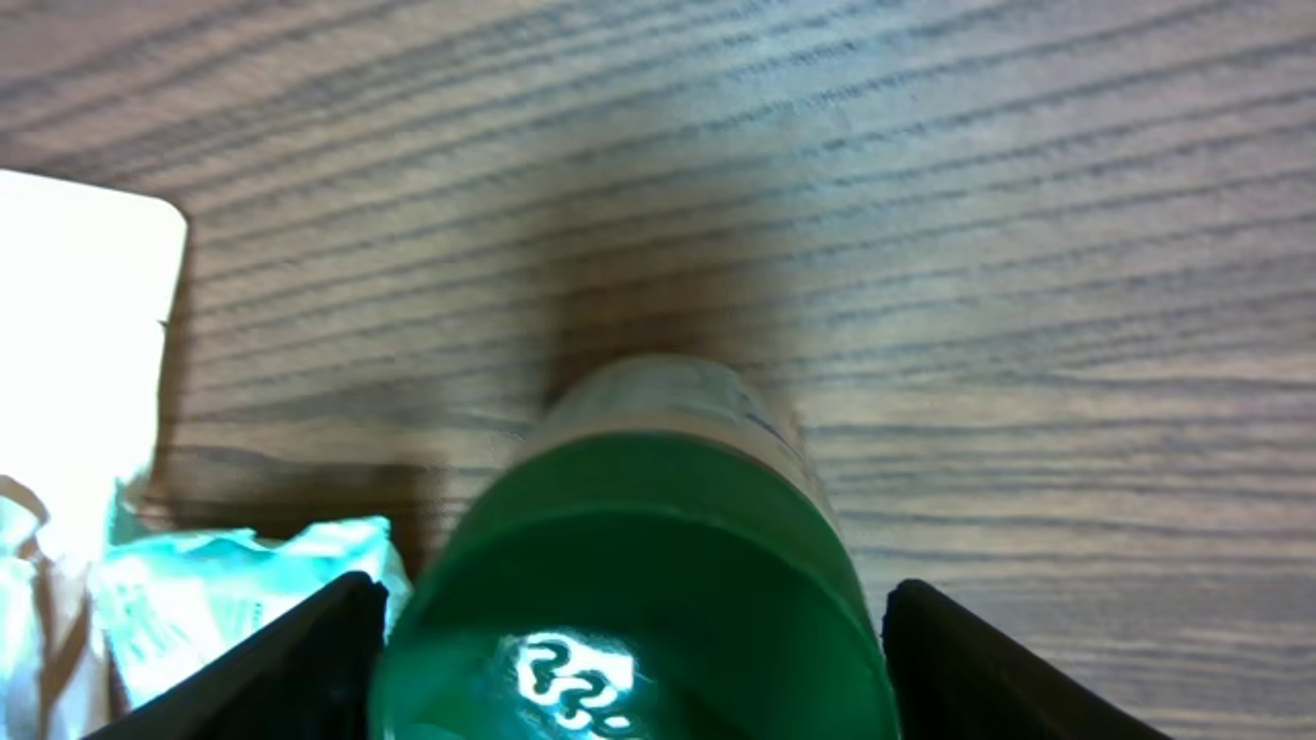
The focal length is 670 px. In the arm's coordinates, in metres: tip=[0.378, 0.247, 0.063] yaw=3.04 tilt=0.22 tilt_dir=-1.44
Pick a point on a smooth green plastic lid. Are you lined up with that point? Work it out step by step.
Smooth green plastic lid: pixel (642, 553)
Spot straight below the gripper: (650, 610)
Gap right in the image: about -0.001 m
Gap up in the image: about 0.016 m
Image right, in the arm's axes = (cos(yaw), sin(yaw)) = (cos(3.04), sin(3.04)) = (-0.995, 0.101)
Image up, in the arm's axes = (-sin(yaw), cos(yaw)) = (-0.101, -0.995)
Move = gap right * image right + gap up * image up = -0.001 * (-0.995, 0.101) + 0.016 * (-0.101, -0.995) = (-0.001, -0.016) m
New position = tip + move = (0.378, 0.247) + (-0.001, -0.016) = (0.377, 0.231) m
Distance to move = sqrt((-0.001)^2 + (-0.016)^2) = 0.016 m
Lined up (within 0.02 m)? 0.016 < 0.02, so yes
